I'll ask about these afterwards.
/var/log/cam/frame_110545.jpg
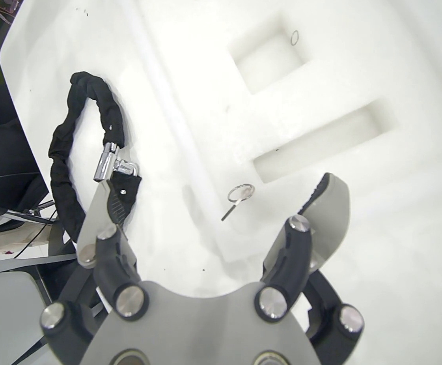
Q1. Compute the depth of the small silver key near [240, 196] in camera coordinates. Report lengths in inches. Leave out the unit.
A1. 7.8

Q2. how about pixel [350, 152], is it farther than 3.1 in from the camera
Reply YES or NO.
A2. YES.

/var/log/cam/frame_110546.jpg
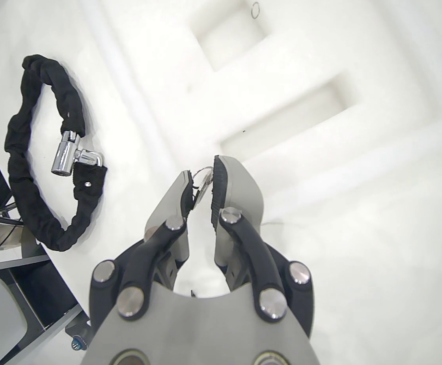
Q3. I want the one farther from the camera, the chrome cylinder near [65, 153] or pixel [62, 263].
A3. pixel [62, 263]

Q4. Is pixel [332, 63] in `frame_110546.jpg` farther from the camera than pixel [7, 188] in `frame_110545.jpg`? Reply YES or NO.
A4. NO.

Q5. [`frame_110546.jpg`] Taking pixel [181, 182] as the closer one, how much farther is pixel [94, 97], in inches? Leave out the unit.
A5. 3.6

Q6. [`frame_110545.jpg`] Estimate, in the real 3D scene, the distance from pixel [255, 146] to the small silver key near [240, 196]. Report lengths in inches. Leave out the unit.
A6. 2.5

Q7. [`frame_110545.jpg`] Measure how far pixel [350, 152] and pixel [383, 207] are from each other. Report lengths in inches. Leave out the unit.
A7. 1.7

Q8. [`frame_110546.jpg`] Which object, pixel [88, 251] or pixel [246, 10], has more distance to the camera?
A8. pixel [88, 251]

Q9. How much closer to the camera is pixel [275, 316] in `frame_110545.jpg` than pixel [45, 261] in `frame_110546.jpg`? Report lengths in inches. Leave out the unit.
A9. 20.0

